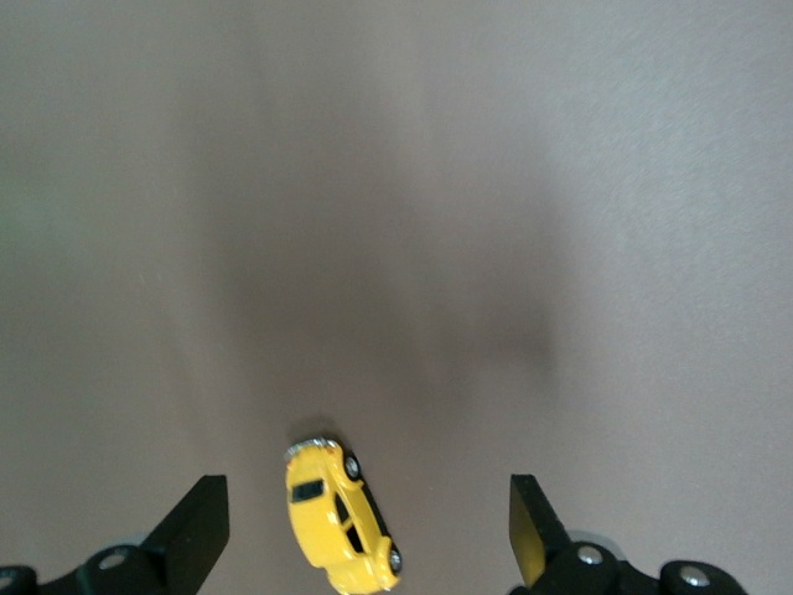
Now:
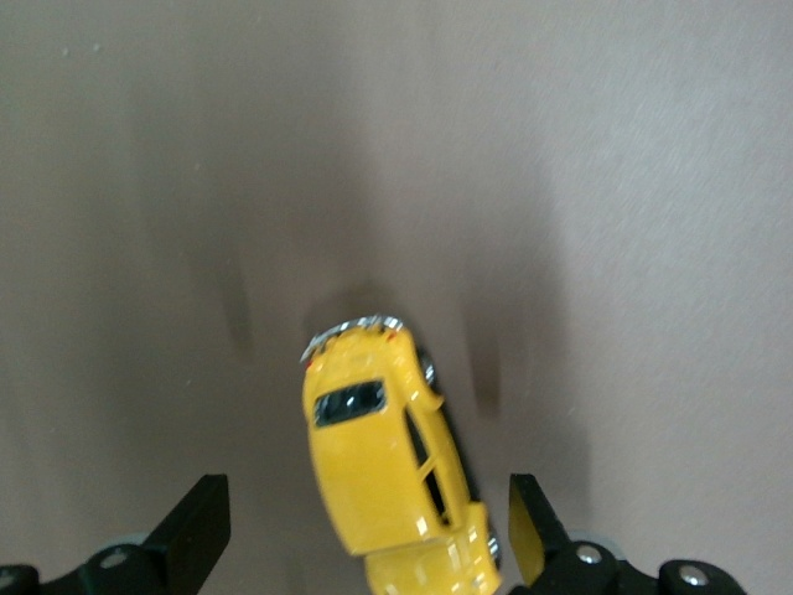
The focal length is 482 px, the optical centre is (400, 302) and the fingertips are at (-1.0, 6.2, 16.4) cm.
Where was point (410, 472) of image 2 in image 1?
[338, 528]
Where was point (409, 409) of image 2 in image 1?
[338, 493]
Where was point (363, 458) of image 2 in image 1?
[315, 521]
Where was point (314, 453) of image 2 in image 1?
[291, 515]
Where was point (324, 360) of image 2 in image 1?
[295, 463]
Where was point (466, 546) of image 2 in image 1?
[374, 561]
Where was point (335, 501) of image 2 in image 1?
[303, 542]
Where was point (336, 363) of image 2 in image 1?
[301, 467]
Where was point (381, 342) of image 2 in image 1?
[324, 455]
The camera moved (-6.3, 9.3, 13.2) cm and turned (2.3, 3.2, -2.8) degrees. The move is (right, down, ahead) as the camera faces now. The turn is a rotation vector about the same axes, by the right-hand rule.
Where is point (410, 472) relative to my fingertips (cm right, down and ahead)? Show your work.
In image 1: (338, 528)
Lens distortion: small
With the camera's turn undone = (338, 528) rotated by (-2.3, -3.2, 2.8) degrees = (297, 550)
Shift in x = 297 - 410 = -113 px
Pixels from centre = 297 - 400 = -103 px
Depth = (focal length * move right - pixels from centre * move ahead) / shift = (482 * (-6.3) - (-103) * 13.2) / (-113) = (-3036.6 - (-1359.6)) / (-113) = -1677 / (-113) = 14.8 cm
Right of the camera = (x - centre x) * depth / focal length = (410 - 400) * 14.8 / 482 = 0.3 cm
Down from the camera = (y - centre y) * depth / focal length = (472 - 302) * 14.8 / 482 = 5.2 cm
Offset = (right, down, depth) - fingertips = (0.3, 5.2, 14.8) - (-1.0, 6.2, 16.4) = (1.3, -1.0, -1.6) cm
If I closed now, would that point be between the fingertips? maybe
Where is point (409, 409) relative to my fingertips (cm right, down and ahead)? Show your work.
In image 1: (338, 493)
Lens distortion: small
With the camera's turn undone = (338, 493) rotated by (-2.3, -3.2, 2.8) degrees = (299, 514)
Shift in x = 299 - 409 = -110 px
Pixels from centre = 299 - 400 = -101 px
Depth = (focal length * move right - pixels from centre * move ahead) / shift = (482 * (-6.3) - (-101) * 13.2) / (-110) = (-3036.6 - (-1333.2)) / (-110) = -1703.4 / (-110) = 15.5 cm
Right of the camera = (x - centre x) * depth / focal length = (409 - 400) * 15.5 / 482 = 0.3 cm
Down from the camera = (y - centre y) * depth / focal length = (409 - 302) * 15.5 / 482 = 3.4 cm
Offset = (right, down, depth) - fingertips = (0.3, 3.4, 15.5) - (-1.0, 6.2, 16.4) = (1.3, -2.8, -0.9) cm
If I closed now, would that point be between the fingertips? no
